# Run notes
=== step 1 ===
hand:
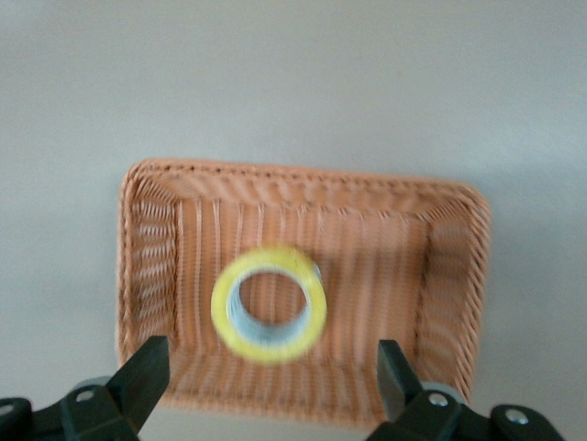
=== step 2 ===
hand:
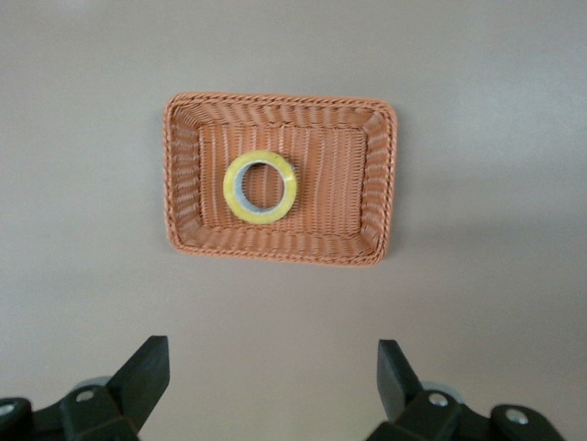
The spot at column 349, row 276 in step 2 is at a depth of 60.7 cm.
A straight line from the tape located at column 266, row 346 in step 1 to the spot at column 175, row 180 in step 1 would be 18.7 cm long.
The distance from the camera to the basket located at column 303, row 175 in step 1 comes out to 32.6 cm.
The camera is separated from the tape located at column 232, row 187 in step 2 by 55.1 cm.
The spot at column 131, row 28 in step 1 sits 37.8 cm from the camera.
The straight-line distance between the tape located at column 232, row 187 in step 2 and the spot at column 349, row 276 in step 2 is 24.5 cm.
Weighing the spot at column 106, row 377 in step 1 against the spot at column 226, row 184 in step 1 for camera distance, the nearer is the spot at column 226, row 184 in step 1.
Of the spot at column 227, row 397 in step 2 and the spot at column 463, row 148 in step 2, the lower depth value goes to the spot at column 463, row 148 in step 2.
